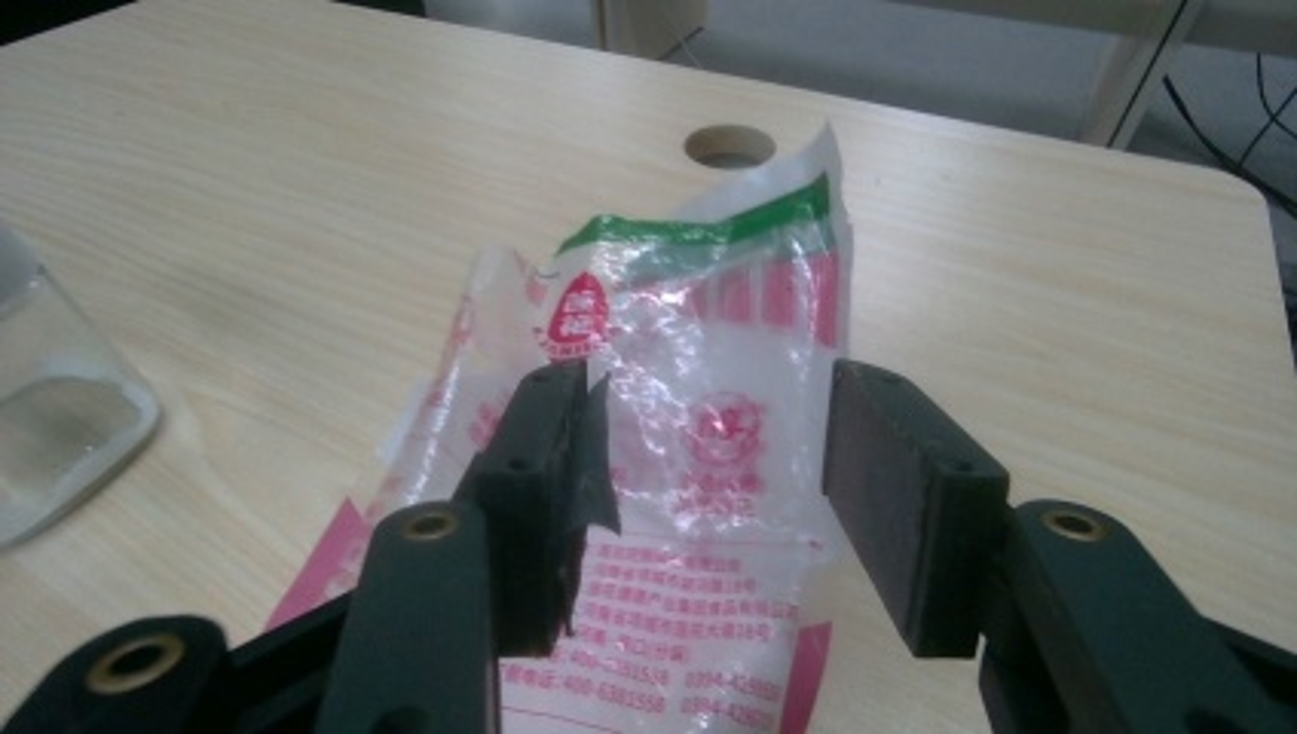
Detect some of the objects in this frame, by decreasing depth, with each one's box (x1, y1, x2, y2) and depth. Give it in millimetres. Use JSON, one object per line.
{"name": "clear plastic container", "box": [0, 223, 159, 547], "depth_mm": 207}
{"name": "clear plastic bag", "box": [367, 132, 850, 731], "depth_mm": 168}

